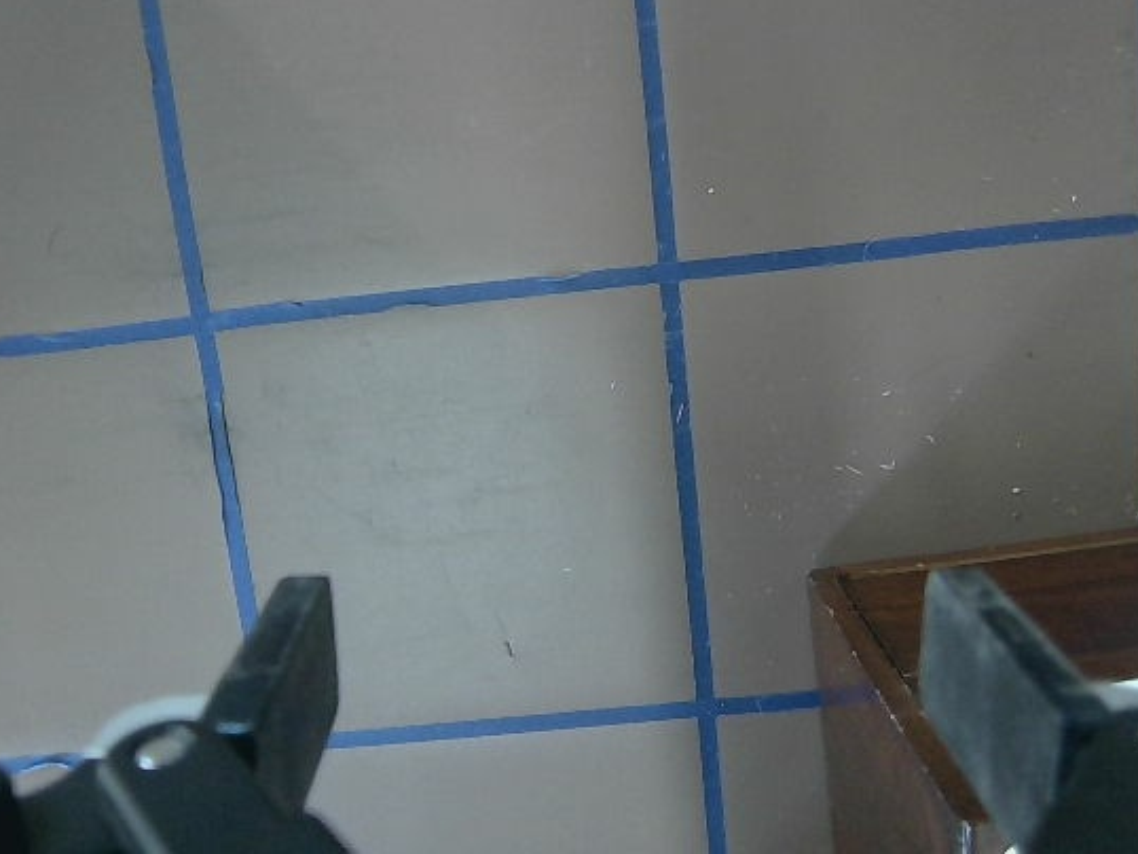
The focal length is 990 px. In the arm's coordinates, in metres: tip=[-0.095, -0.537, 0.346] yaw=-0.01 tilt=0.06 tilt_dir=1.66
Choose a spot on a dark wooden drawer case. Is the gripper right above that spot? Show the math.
Dark wooden drawer case: at (1103, 590)
Going straight down, the gripper lands at: (601, 323)
Error right in the picture ≈ 0.224 m
Error up in the picture ≈ -0.117 m
Picture right, in the arm's axes = (cos(yaw), sin(yaw)) = (cos(-0.01), sin(-0.01)) = (1.000, -0.010)
Picture up, in the arm's axes = (-sin(yaw), cos(yaw)) = (0.010, 1.000)
Move = error right × picture right + error up × picture up = 0.224 × (1.000, -0.010) + (-0.117) × (0.010, 1.000) = (0.223, -0.119) m
New position = tip + move = (-0.095, -0.537) + (0.223, -0.119) = (0.128, -0.656) m
Distance to move = √(0.223² + (-0.119)²) = 0.253 m
Lined up (within 0.02 m)? 0.253 ≥ 0.02, so no
